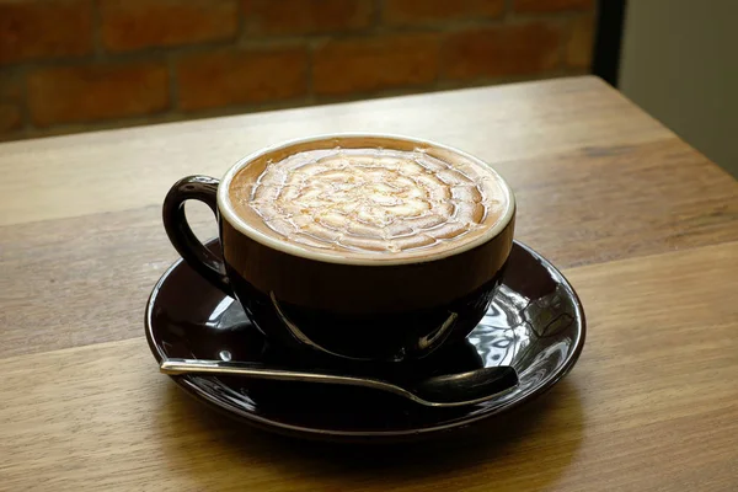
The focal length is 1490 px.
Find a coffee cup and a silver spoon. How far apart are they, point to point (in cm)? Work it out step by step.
Coffee cup: at (354, 242), depth ≈ 51.2 cm
Silver spoon: at (415, 391), depth ≈ 51.1 cm
Gap across the image ≈ 5.5 cm
Depth gap = 51.2 - 51.1 = 0.1 cm
Straight-line distance = sqrt(gap across the image^2 + depth gap^2) = sqrt(5.5^2 + 0.1^2) = 5.5 cm
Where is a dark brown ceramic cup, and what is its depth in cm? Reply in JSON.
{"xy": [340, 284], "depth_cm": 50.1}
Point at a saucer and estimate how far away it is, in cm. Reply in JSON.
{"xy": [363, 413], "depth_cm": 50.8}
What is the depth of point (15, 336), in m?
0.567
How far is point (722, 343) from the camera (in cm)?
56.9
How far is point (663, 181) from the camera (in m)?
0.706
